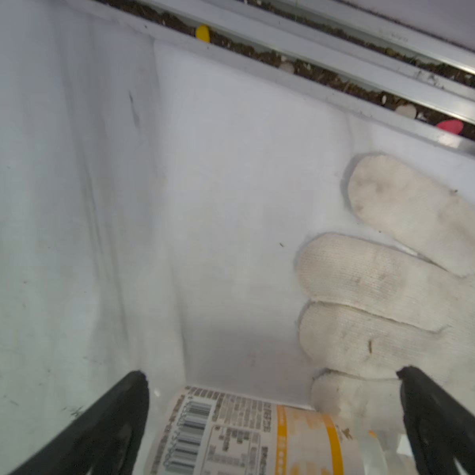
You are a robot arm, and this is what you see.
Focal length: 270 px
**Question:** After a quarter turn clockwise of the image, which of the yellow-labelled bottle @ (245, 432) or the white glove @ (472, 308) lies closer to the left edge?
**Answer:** the yellow-labelled bottle

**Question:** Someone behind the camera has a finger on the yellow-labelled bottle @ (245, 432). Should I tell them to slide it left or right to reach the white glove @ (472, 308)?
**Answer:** right

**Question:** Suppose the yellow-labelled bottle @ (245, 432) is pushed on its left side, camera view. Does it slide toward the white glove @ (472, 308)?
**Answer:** yes

